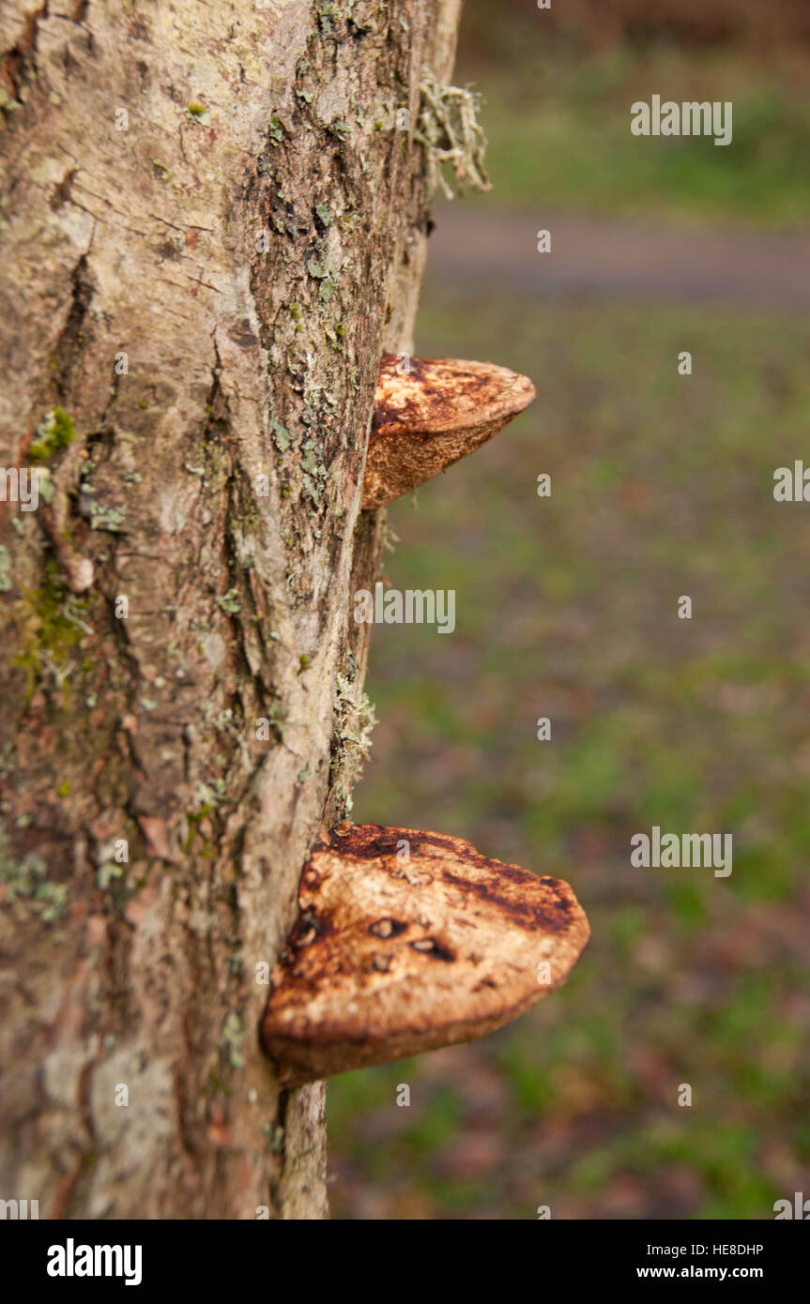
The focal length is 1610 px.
30 cm of clearance, enough for the fungus cap at pixel 412,952? Yes.
Give the depth of the fungus cap at pixel 412,952 relative to the camera. I need it in centimetres. 53.7 cm.
